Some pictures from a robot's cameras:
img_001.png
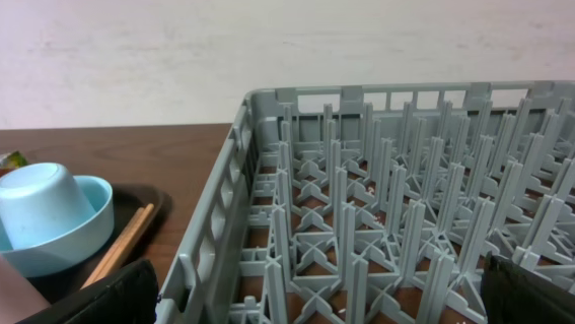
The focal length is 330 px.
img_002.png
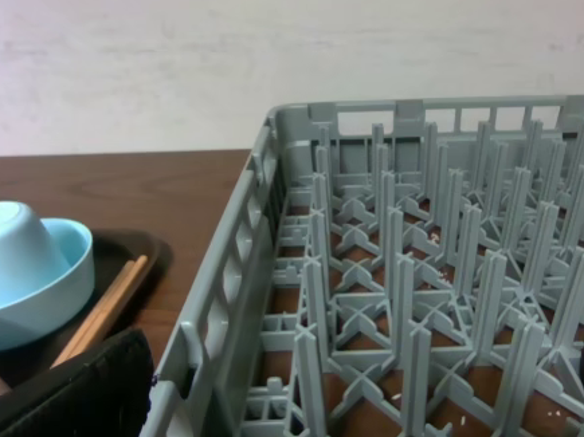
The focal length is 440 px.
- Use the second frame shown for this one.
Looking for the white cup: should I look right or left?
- Left.
